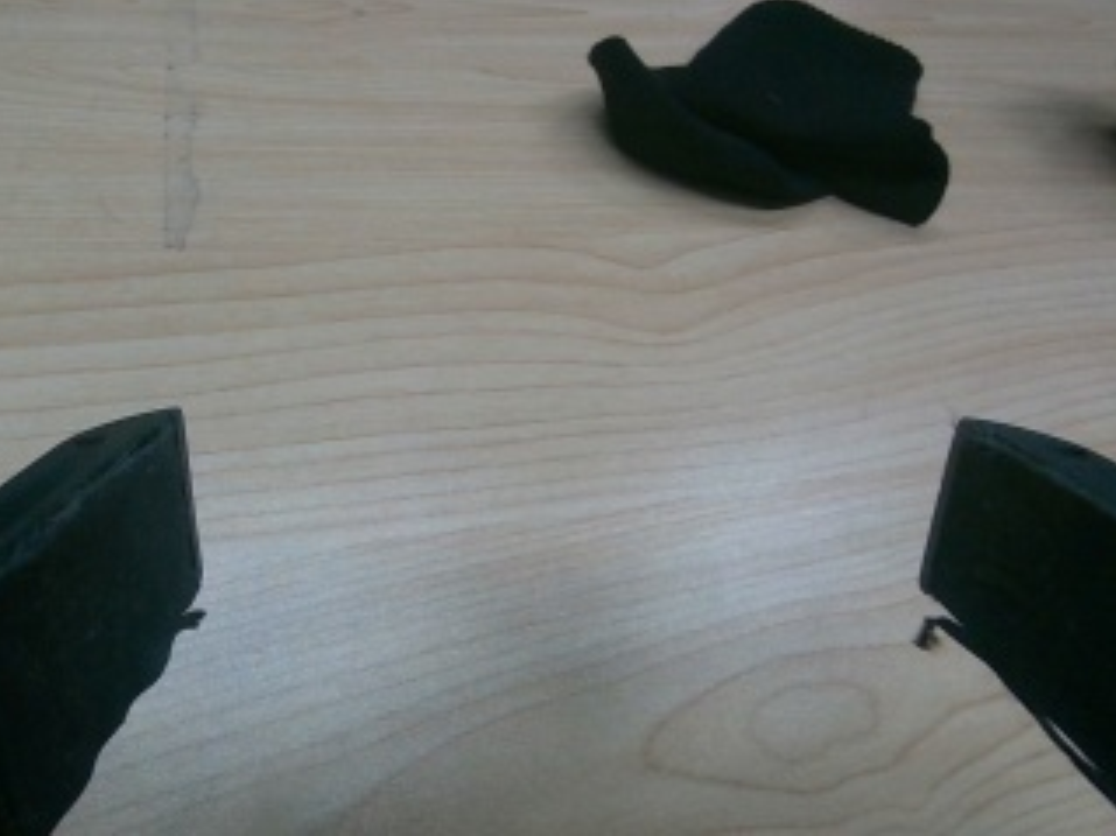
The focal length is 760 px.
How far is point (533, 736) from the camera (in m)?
0.124
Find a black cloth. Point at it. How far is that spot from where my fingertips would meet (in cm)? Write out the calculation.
Where the fingertips would meet: at (554, 467), depth ≈ 11.4 cm
Black cloth: at (781, 124), depth ≈ 22.9 cm
Forward = object depth - fingertip depth = 22.9 - 11.4 = 11.5 cm
Right of the fingertips ≈ 7.9 cm
Down from the fingertips ≈ -9.6 cm
Straight-line distance = sqrt(forward^2 + right^2 + down^2) = sqrt(11.5^2 + 7.9^2 + (-9.6)^2) = 16.9 cm
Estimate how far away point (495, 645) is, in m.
0.133
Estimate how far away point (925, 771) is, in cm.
12.7
